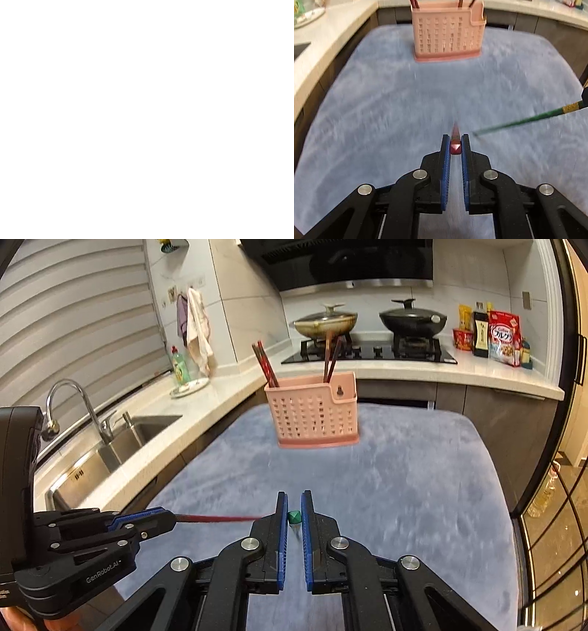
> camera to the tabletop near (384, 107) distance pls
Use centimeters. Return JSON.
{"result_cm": 36.6}
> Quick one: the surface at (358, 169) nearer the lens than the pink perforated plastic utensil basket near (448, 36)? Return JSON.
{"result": true}
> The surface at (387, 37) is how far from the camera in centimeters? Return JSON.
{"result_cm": 53.8}
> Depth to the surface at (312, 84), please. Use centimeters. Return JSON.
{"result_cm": 37.1}
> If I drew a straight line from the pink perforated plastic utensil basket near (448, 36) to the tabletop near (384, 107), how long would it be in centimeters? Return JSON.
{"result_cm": 22.7}
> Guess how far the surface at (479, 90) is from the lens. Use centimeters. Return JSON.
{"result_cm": 40.1}
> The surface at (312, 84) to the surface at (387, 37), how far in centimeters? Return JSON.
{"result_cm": 29.6}
